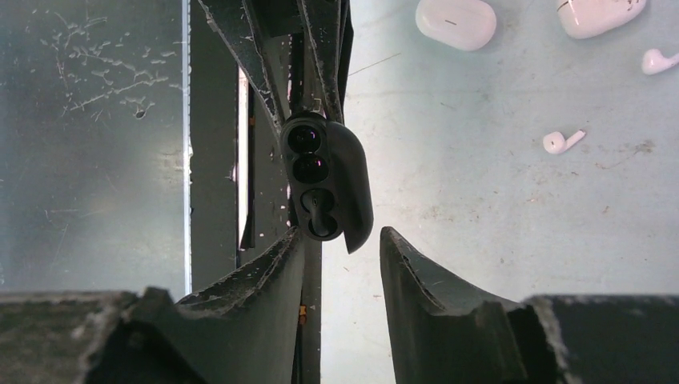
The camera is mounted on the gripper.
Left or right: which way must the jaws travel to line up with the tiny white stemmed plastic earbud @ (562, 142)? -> Right.
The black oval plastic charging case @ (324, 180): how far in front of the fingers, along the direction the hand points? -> 0.9 in.
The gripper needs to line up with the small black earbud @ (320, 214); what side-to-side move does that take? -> 0.4 in left.
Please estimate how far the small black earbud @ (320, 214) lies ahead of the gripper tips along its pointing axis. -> 0.5 in.
